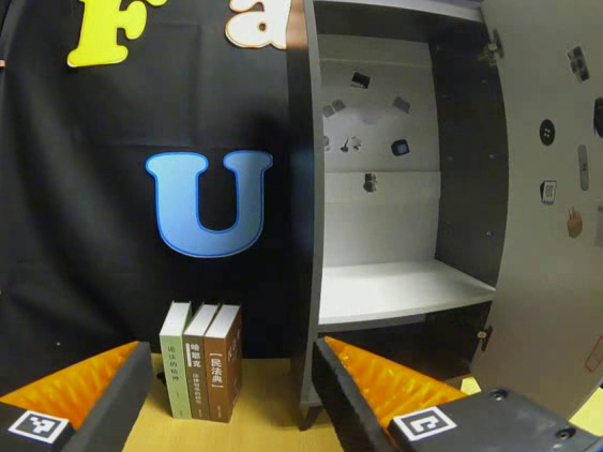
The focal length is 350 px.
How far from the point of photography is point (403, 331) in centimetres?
79.7

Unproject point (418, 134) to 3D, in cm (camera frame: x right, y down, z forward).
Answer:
(30.6, -25.0, 81.0)

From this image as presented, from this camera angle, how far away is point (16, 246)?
0.674m

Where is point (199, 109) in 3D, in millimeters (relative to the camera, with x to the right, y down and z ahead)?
(-259, -344, 815)

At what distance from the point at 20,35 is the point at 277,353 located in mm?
1330

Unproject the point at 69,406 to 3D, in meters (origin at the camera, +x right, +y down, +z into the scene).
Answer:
(-0.072, 0.075, 0.081)

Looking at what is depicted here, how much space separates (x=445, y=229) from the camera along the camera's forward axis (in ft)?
2.664

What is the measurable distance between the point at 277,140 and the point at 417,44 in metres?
0.501

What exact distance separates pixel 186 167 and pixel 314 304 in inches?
21.28

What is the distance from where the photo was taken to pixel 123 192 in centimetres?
78.7

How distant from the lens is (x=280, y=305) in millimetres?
961

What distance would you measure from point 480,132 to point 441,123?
17.2cm

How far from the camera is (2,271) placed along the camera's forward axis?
0.653 m

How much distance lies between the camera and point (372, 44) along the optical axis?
76.2 cm

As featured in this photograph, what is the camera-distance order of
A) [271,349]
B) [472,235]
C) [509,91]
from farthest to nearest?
[271,349]
[472,235]
[509,91]

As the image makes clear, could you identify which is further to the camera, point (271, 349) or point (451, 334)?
point (271, 349)

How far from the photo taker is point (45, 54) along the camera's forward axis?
62.2 centimetres

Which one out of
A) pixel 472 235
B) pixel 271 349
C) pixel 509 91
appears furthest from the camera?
pixel 271 349

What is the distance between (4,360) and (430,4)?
1.442m

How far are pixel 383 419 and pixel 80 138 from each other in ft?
2.999

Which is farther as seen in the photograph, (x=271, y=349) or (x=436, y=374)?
(x=271, y=349)

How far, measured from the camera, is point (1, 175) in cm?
62.6

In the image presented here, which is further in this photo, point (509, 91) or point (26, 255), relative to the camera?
point (26, 255)
